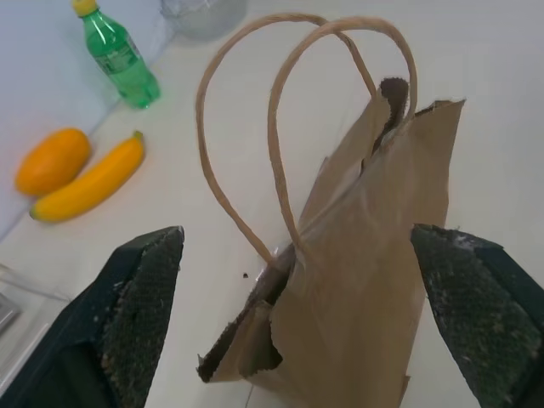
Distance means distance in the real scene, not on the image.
Input: what is distance between the spot at x=142, y=157 and the spot at x=147, y=289
A rough figure will do. Use a full sentence.
Output: The spot at x=142, y=157 and the spot at x=147, y=289 sit about 42 centimetres from each other.
Input: How far off is the spot at x=52, y=190 from whoever took this picture? A rough figure will do. Use a full sentence.
Output: The spot at x=52, y=190 lies at roughly 45 centimetres from the camera.
Input: Say which is more distant from the camera: the spot at x=142, y=157 or the spot at x=147, y=289. Use a full sentence.
Output: Checking the spot at x=142, y=157 against the spot at x=147, y=289, the farther from the camera turns out to be the spot at x=142, y=157.
